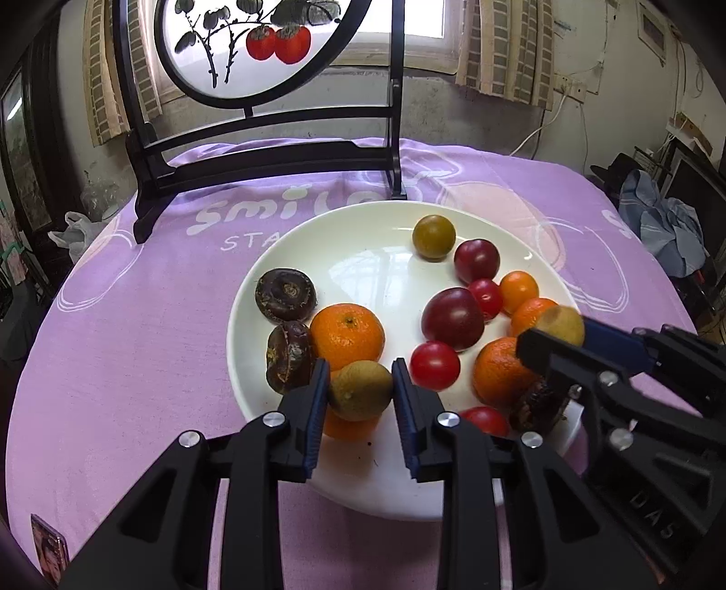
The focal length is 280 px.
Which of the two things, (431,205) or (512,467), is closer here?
(512,467)

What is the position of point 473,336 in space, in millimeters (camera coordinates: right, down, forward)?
(72, 23, 164)

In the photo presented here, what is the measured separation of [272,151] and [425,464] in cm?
35.6

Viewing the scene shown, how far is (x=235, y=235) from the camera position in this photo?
270 mm

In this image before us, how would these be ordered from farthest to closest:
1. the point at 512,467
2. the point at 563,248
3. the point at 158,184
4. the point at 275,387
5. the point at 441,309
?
the point at 158,184, the point at 563,248, the point at 441,309, the point at 275,387, the point at 512,467

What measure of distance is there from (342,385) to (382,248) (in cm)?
16.5

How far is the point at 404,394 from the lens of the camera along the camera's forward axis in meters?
0.095

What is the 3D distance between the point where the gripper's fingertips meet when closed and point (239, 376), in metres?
0.068

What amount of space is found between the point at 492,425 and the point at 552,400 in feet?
0.116

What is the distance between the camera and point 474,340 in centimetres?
16.5

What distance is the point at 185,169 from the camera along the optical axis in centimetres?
30.4

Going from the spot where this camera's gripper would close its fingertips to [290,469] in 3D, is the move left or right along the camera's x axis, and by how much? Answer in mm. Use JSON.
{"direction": "left", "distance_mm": 18}

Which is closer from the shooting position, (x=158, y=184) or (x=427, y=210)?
(x=427, y=210)

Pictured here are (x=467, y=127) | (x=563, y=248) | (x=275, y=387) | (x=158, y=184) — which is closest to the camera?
(x=275, y=387)

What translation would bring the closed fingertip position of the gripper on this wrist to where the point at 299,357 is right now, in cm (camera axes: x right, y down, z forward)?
(-3.1, -0.4, 1.1)

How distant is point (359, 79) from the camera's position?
0.693 m

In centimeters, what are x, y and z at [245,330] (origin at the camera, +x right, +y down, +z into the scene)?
(-7.4, 2.0, 17.1)

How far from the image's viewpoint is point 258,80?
0.222m

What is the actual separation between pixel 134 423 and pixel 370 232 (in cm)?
26.1

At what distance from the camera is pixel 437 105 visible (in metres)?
0.756

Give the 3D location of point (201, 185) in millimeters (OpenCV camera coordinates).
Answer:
(-218, -157, 320)

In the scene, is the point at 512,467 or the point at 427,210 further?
the point at 427,210

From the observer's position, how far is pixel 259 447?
0.214 feet

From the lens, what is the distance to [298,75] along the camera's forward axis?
0.692 feet

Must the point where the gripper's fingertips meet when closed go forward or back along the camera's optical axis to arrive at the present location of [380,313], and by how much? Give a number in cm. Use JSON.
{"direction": "forward", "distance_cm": 7.6}

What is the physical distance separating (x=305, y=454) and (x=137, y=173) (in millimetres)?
412
